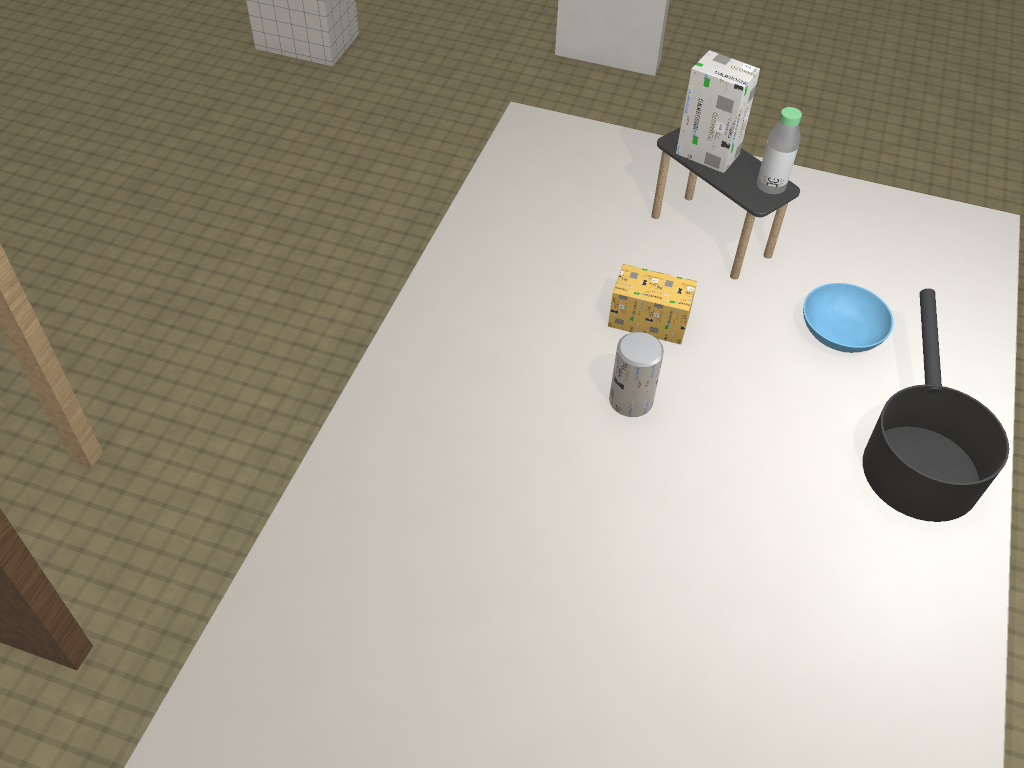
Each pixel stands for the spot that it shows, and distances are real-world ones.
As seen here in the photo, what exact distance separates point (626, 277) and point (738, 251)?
20.8 centimetres

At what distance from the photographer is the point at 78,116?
2.997m

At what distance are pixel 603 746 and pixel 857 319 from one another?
823 millimetres

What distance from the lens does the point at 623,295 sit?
1556 mm

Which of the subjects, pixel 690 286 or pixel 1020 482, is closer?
pixel 690 286

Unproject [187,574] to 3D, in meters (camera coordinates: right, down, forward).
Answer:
(-0.655, 0.385, 2.050)

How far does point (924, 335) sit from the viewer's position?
148.0cm

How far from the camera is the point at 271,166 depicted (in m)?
2.872

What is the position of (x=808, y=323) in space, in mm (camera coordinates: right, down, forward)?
(460, -94, 1575)

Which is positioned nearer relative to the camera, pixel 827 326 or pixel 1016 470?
pixel 827 326

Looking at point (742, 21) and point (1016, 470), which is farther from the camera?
point (742, 21)

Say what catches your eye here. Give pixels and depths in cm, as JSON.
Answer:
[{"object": "box", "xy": [651, 303], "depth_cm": 155.0}, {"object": "pot", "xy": [934, 442], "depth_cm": 148.2}]

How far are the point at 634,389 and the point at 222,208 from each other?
5.548 ft

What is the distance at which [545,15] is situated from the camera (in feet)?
11.184

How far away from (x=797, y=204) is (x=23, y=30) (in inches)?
105.34

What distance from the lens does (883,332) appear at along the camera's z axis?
5.221ft

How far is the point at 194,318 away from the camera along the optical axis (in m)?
2.495

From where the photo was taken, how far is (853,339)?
5.276 ft
